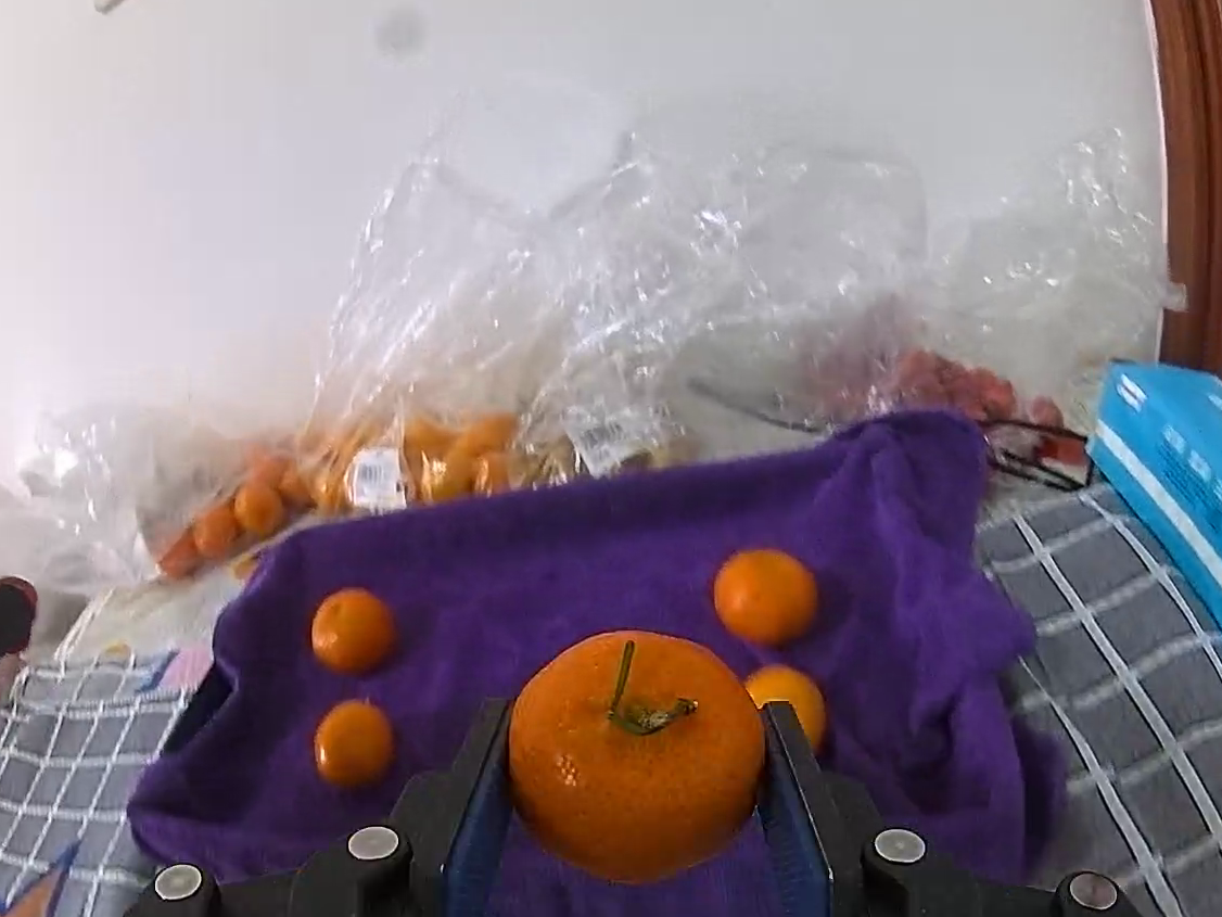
How wide do my fingers need to spread to hold the large orange mandarin? -> 4.0 centimetres
For this image, determine the depth of the large orange mandarin. -> 9.3 centimetres
how far between the purple towel at (x=559, y=558) and the large orange mandarin at (x=634, y=769) -> 24.7 centimetres
